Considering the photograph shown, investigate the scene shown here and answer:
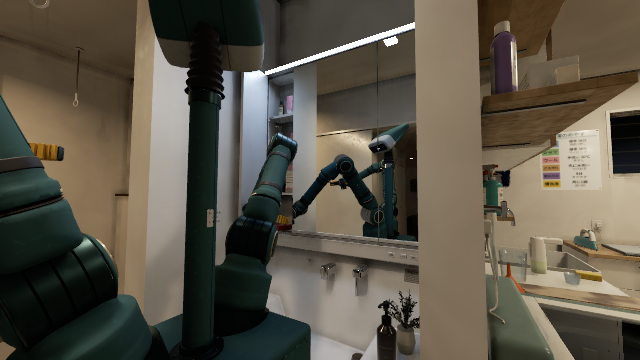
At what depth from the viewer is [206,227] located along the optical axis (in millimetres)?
444

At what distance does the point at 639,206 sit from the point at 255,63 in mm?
3339

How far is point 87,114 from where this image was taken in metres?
2.12

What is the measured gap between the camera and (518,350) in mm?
557

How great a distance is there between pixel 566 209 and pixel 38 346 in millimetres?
3393

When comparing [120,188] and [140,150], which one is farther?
[120,188]

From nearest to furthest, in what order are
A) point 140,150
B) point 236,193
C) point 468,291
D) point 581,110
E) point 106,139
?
point 468,291, point 581,110, point 140,150, point 236,193, point 106,139

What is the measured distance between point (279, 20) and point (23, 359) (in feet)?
5.29

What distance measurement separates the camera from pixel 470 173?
0.51m

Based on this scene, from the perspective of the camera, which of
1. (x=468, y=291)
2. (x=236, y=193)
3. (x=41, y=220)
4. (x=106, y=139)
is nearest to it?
(x=41, y=220)

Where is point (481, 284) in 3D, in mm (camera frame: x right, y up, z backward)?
(323, -209, -491)

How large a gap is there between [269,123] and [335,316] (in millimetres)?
967

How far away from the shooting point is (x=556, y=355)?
0.60 metres

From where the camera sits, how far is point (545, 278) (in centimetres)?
130.7

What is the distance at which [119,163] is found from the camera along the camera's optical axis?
7.558ft

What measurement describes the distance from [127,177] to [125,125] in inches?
19.71

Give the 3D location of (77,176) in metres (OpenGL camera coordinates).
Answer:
(-2.028, 0.029, -2.052)

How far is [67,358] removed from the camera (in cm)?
29.5

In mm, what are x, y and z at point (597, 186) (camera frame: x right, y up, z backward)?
(2547, -60, -2252)

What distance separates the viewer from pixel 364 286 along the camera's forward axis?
3.172 feet

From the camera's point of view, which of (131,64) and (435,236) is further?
(131,64)

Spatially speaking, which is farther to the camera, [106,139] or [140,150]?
[106,139]

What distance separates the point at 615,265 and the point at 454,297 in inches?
90.21
